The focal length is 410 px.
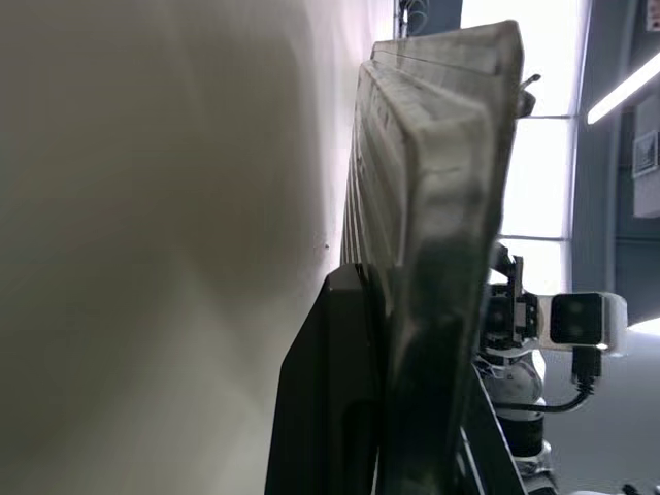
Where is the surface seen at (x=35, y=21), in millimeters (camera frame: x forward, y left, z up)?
(58, 43, 33)

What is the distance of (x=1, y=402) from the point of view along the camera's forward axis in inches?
2.47

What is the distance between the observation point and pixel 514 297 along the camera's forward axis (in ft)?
1.09

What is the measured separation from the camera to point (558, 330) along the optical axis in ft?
1.07

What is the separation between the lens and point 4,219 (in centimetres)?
5.9

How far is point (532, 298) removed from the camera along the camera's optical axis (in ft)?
1.11

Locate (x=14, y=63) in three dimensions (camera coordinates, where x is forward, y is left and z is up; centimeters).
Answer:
(5.7, 4.5, 2.6)

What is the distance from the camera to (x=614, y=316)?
1.008ft

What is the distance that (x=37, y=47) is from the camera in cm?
5.9

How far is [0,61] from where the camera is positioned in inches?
2.17

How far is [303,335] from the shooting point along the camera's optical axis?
0.07m
